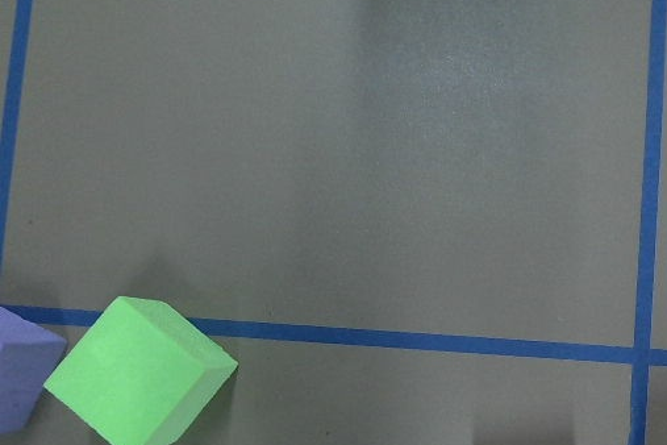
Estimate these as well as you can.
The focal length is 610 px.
the green cube near 145,371 grip opening: 77 millimetres
